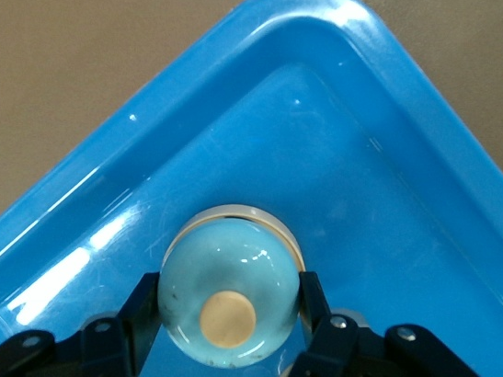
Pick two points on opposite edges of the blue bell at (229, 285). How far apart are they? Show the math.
Real size: about 5.3 cm
Endpoints: (161, 277), (297, 294)
Size in pixels = sqrt((297 - 161)^2 + (294 - 277)^2) = 137 px
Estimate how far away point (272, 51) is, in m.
0.140
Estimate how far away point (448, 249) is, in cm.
16.1
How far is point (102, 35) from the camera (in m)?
0.164
